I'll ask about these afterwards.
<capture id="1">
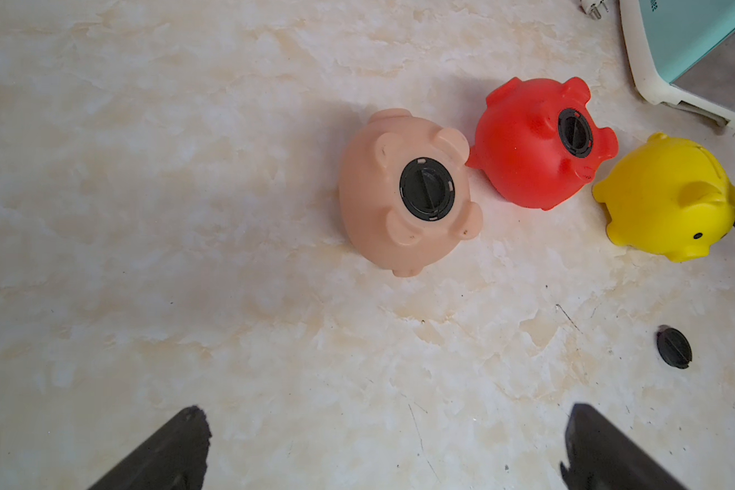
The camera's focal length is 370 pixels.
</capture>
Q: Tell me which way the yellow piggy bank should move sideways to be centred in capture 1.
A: Left.
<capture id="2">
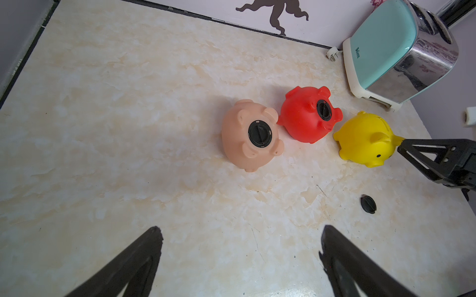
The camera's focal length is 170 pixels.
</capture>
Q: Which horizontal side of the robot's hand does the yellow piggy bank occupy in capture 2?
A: Right.
